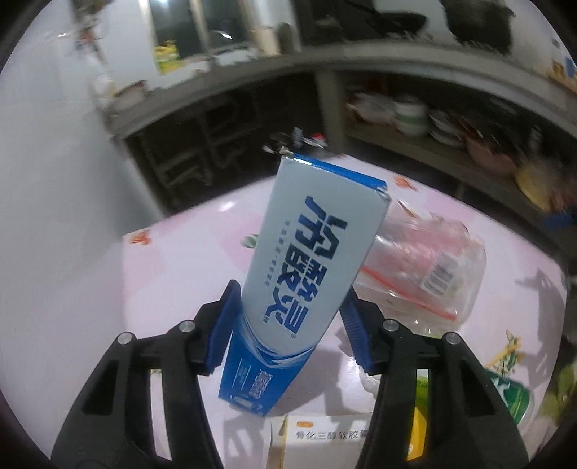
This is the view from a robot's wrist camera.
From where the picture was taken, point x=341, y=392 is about 0.170m away.
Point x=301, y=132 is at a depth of 1.188m.
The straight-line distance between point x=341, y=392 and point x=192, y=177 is 1.518m.
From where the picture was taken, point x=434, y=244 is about 0.177m away.
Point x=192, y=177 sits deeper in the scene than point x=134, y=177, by 0.581m.
